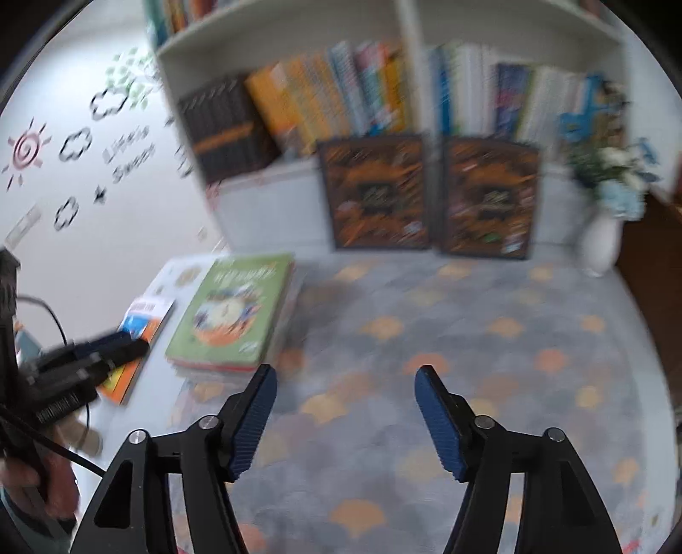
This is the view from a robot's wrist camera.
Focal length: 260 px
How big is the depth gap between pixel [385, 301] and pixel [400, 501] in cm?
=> About 21.0 centimeters.
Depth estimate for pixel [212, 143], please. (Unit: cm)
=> About 44.8 centimeters.
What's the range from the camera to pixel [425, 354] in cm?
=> About 33.8 centimeters.
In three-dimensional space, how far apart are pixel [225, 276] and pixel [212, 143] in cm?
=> About 31.3 centimeters.
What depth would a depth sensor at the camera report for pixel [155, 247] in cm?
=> About 143.2 centimeters.
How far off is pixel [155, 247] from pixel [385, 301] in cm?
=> About 173.4 centimeters.
